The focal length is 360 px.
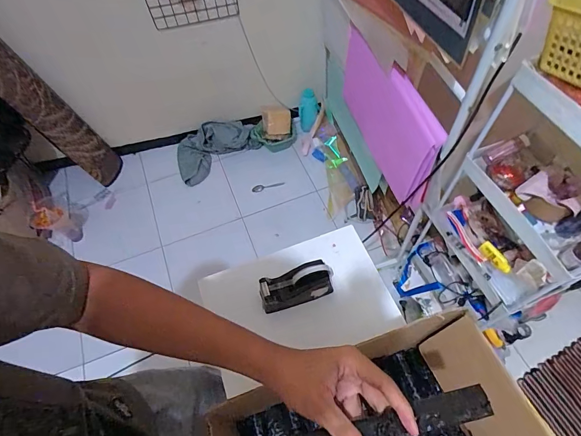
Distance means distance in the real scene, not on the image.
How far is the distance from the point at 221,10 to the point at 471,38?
1.019 meters

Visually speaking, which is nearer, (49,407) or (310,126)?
(49,407)

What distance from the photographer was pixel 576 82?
59.7cm

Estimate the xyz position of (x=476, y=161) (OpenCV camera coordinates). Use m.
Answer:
(0.458, -0.140, 0.880)

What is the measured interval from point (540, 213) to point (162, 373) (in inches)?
34.22

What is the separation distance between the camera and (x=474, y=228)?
1.045 meters

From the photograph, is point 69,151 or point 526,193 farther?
point 69,151

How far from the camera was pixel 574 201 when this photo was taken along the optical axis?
0.727m

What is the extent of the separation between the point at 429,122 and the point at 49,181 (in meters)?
1.691

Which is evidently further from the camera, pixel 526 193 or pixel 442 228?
pixel 442 228

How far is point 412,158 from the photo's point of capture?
5.349 feet

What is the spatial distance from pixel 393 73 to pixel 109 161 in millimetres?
1310

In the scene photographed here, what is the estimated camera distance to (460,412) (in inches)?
12.36

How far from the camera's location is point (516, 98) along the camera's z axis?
4.239 ft

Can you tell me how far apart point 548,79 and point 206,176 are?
1.418 meters

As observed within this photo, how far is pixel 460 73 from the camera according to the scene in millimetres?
719

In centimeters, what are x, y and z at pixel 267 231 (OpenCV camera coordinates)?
(-10.6, 6.3, 166.7)

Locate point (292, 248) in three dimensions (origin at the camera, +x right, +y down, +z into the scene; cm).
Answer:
(0.6, 7.5, 86.2)

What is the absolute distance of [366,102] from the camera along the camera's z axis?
151.9 centimetres

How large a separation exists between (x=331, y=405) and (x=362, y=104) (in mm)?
1398

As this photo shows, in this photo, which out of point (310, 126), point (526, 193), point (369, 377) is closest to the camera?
point (369, 377)

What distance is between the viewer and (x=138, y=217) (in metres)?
1.689

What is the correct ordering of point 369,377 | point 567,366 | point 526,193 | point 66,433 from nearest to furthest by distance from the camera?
1. point 369,377
2. point 66,433
3. point 526,193
4. point 567,366
